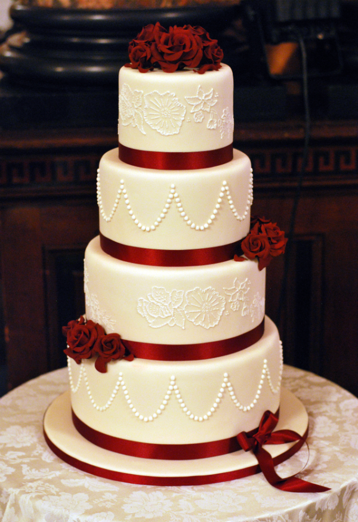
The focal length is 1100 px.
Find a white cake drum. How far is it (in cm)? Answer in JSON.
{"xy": [158, 467], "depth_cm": 142.6}
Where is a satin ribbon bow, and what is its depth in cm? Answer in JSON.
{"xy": [267, 459], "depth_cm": 143.9}
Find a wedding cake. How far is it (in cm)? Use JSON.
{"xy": [173, 285], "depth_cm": 139.4}
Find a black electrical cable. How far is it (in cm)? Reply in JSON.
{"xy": [300, 177], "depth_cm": 181.7}
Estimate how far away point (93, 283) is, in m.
1.461
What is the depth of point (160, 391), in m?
1.416
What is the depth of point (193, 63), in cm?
137.3
